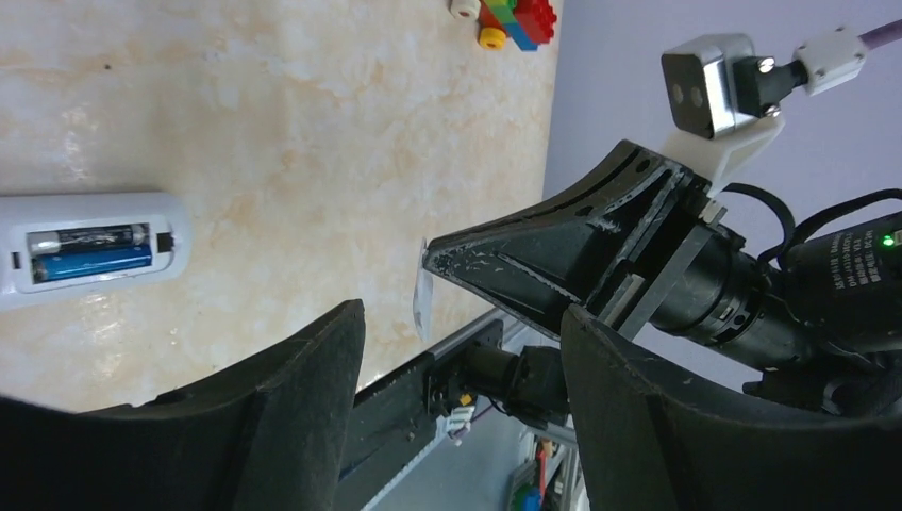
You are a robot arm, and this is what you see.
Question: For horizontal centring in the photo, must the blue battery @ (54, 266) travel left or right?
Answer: right

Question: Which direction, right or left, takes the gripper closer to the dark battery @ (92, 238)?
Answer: left

